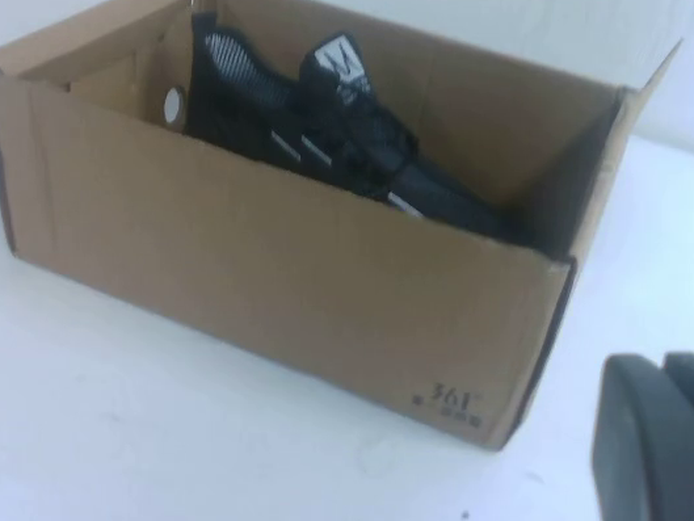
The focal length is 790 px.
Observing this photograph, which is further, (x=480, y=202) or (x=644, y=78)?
(x=644, y=78)

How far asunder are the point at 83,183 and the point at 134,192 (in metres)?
0.034

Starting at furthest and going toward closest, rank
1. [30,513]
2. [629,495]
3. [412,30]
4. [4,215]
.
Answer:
[412,30] → [4,215] → [30,513] → [629,495]

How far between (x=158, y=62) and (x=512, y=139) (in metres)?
0.253

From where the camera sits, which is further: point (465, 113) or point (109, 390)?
point (465, 113)

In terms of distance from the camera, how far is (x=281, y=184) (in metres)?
0.363

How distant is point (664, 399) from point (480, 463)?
31.5 cm

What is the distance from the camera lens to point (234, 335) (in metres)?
0.438

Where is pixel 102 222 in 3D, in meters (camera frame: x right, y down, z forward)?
(-0.133, -0.021, 0.433)

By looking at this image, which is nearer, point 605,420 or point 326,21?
point 605,420

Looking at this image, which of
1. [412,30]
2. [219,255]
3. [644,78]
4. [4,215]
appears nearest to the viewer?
[219,255]

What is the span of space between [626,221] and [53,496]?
45.8 cm

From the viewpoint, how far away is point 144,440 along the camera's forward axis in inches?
15.27

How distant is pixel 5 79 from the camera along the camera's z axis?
40.6 centimetres

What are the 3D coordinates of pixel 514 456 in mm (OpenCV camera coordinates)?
(87, 102, 410)

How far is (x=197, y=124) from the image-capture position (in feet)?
1.785

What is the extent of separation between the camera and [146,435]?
391 mm

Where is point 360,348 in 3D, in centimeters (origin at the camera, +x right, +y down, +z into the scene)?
(0.7, 4.5, 40.1)

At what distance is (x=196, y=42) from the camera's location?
53.1 cm

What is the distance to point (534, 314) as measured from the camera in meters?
0.347

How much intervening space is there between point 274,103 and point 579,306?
240mm

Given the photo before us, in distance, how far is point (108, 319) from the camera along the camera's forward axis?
1.487ft

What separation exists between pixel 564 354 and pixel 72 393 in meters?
0.282
